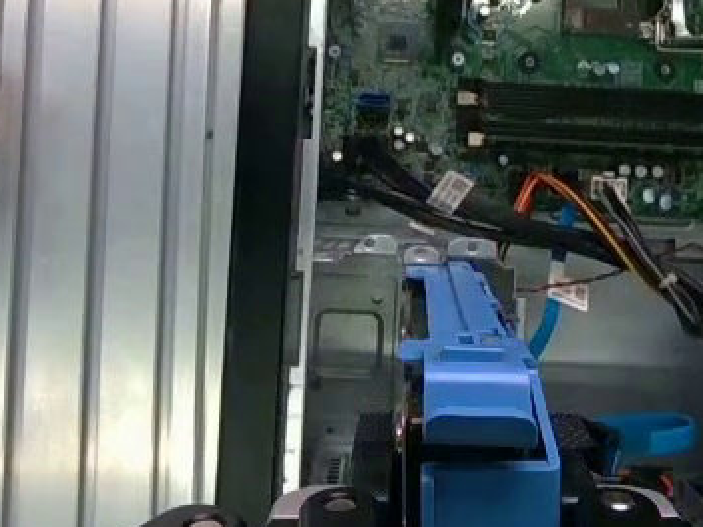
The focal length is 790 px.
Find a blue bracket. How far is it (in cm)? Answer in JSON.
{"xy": [486, 508], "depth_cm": 12.0}
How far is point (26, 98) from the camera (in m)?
0.43
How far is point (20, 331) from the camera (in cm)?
42.6
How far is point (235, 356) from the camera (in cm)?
25.7
